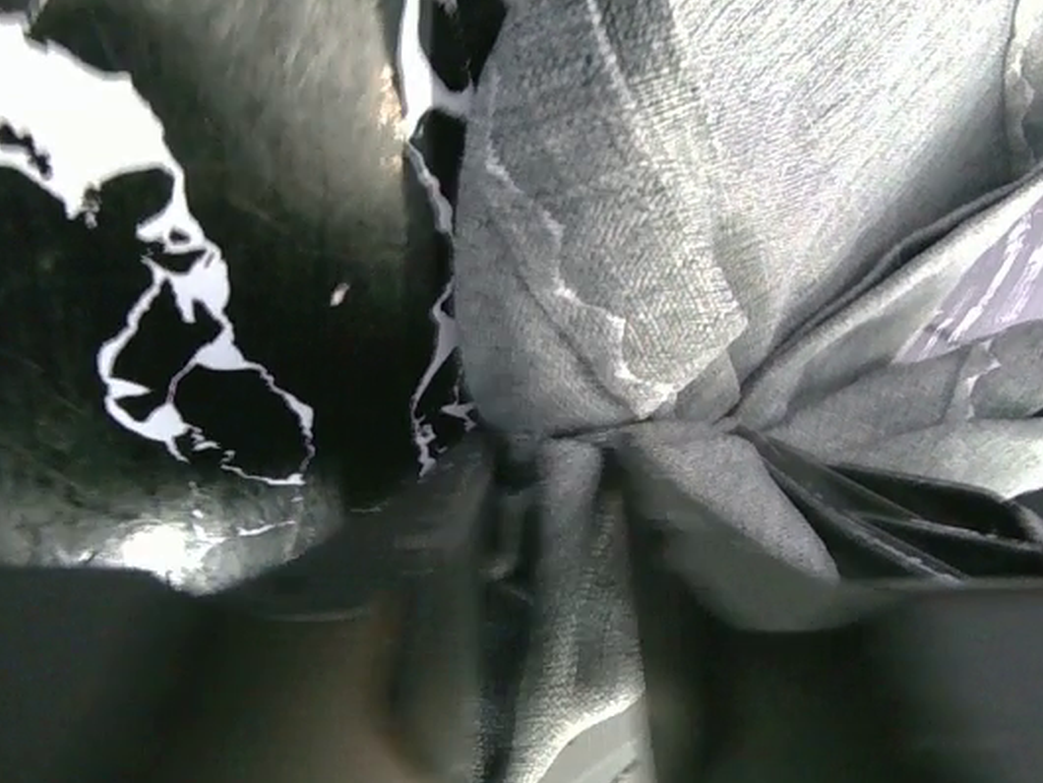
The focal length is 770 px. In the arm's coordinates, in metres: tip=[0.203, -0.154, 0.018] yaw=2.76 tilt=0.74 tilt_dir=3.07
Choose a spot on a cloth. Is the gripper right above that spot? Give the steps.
Cloth: pixel (776, 93)
Spot straight below the gripper: (551, 445)
Offset right in the image: about 0.069 m
Offset up in the image: about 0.051 m
Image right, in the arm's axes = (cos(yaw), sin(yaw)) = (cos(2.76), sin(2.76)) = (-0.928, 0.372)
Image up, in the arm's axes = (-sin(yaw), cos(yaw)) = (-0.372, -0.928)
Move = offset right * image right + offset up * image up = 0.069 * (-0.928, 0.372) + 0.051 * (-0.372, -0.928) = (-0.083, -0.022) m
Goal = tip + move = (0.203, -0.154) + (-0.083, -0.022) = (0.120, -0.176) m
Distance to move = sqrt((-0.083)^2 + (-0.022)^2) = 0.086 m
Lined up (within 0.02 m)? 0.086 >= 0.02, so no
